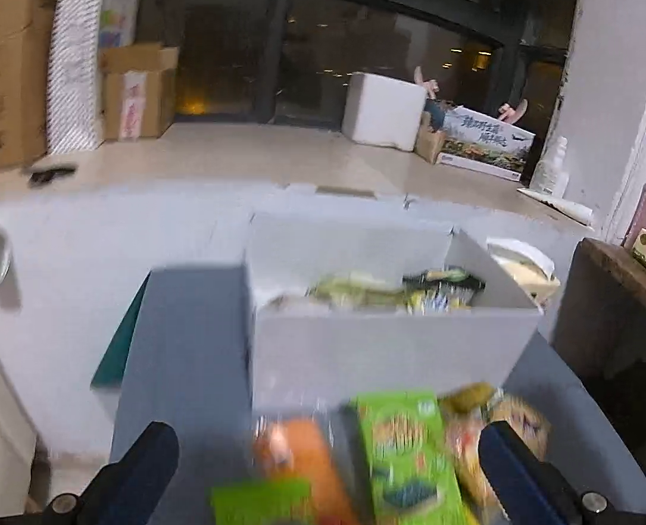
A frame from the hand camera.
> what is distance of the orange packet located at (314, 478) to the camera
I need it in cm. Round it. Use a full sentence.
From the lens, the orange packet located at (314, 478) is about 25 cm away.
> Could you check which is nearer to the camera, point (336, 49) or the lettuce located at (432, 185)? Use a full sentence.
I don't see any lettuce in this image.
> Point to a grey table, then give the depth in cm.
(183, 383), 33 cm
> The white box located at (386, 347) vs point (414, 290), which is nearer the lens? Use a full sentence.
Comparing the white box located at (386, 347) and point (414, 290), the smaller distance from the camera belongs to the white box located at (386, 347).
